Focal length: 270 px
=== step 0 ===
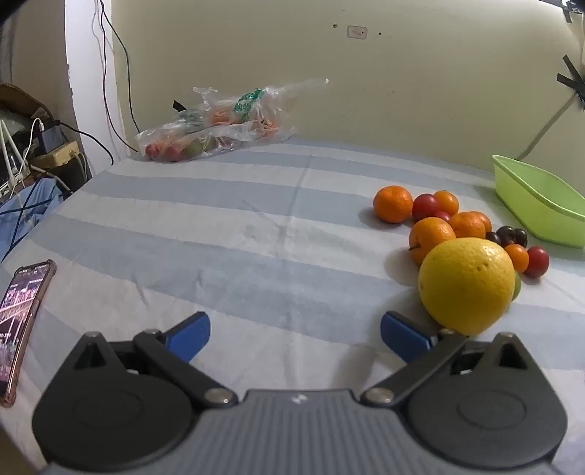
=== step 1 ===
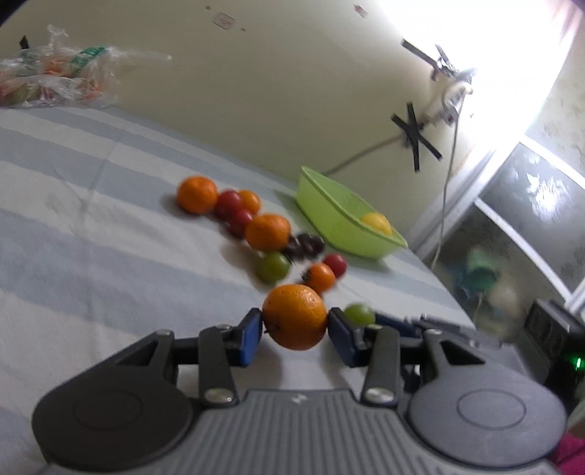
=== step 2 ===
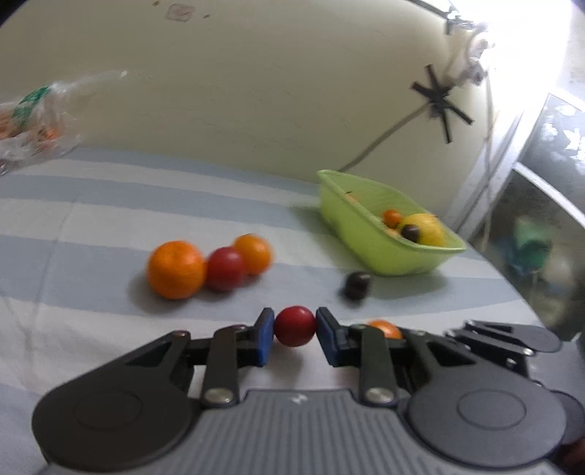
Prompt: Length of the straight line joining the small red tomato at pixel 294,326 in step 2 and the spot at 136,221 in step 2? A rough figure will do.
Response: They're about 0.17 m apart.

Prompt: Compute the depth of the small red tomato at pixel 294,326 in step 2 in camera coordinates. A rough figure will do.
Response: The depth is 0.14 m.

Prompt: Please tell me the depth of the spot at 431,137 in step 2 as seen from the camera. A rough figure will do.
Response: Roughly 0.51 m from the viewpoint.

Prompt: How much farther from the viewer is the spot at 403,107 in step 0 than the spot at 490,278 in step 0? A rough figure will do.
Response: My estimate is 0.29 m.

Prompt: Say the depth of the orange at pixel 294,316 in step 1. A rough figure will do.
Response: The orange at pixel 294,316 in step 1 sits about 0.15 m away.

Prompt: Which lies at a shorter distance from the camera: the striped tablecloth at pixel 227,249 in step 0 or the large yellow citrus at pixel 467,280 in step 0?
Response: Should be the large yellow citrus.

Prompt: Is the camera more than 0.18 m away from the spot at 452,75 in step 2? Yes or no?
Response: yes

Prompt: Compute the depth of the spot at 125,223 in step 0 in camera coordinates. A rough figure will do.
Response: About 0.25 m from the camera.

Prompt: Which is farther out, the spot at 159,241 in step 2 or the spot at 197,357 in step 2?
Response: My answer is the spot at 159,241 in step 2.

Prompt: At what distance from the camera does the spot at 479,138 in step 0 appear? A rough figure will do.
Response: It's roughly 0.40 m from the lens.

